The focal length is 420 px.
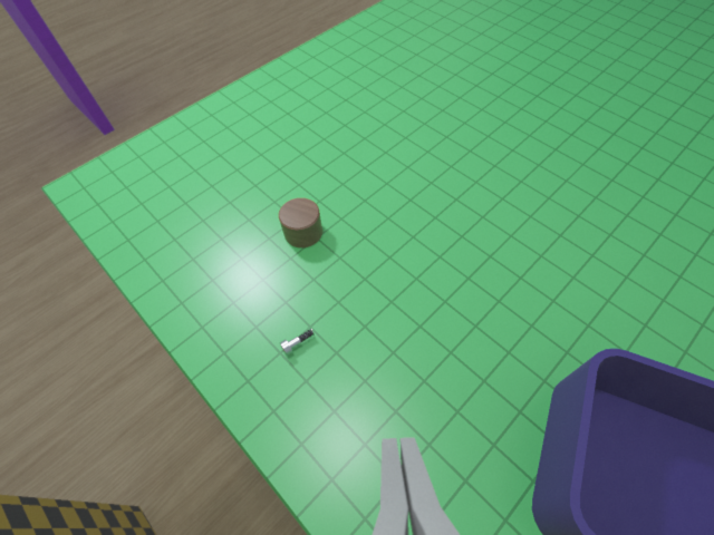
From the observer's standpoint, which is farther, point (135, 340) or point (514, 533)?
point (135, 340)

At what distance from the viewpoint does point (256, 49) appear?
2.018 m

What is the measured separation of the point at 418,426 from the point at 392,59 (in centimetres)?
40.7

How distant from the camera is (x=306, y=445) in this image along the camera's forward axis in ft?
0.871

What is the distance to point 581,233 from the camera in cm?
34.6

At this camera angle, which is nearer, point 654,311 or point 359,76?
point 654,311

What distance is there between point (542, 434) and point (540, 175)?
0.229m

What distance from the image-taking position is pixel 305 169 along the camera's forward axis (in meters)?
0.394

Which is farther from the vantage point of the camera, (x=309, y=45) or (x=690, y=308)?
(x=309, y=45)

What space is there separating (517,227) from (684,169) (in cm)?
17.5

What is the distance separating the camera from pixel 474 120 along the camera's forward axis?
1.390ft

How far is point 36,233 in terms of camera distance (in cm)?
145.7

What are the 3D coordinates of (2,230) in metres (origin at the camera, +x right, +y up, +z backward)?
(-1.252, 0.132, -1.470)

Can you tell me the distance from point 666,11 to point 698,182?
29.7 cm

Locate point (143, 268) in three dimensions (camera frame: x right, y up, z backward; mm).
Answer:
(-175, 0, -341)

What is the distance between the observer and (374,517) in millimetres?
243

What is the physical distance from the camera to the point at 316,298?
32.1cm
